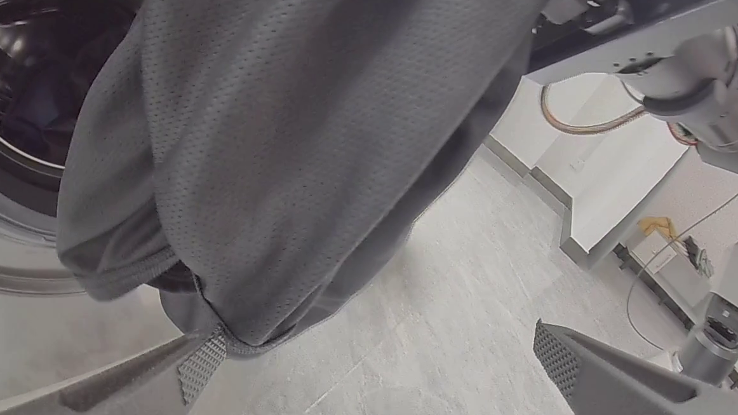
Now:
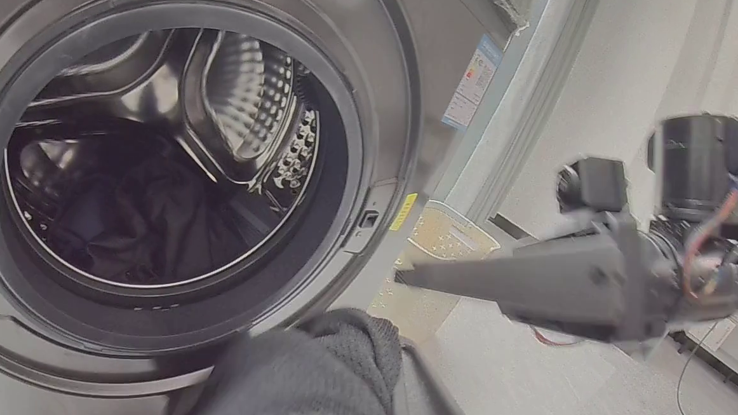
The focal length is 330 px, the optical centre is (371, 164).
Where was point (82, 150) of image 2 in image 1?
[33, 33]
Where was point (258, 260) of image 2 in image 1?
hidden
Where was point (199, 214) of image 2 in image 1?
hidden
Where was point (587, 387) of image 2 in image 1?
[535, 285]
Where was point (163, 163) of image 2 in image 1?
[122, 35]
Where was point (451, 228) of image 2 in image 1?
hidden
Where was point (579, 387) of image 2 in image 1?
[529, 285]
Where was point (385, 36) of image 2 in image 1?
out of view
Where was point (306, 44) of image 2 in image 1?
out of view
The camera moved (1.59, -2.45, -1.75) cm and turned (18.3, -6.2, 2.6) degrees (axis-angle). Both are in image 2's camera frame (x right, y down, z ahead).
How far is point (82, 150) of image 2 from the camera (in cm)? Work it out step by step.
In image 1: (33, 33)
Lens distortion: too large to triangulate
Depth by eye ~ 36.8 cm
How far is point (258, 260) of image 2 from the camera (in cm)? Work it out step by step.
In image 1: hidden, so can't triangulate
Depth by eye ~ 37.3 cm
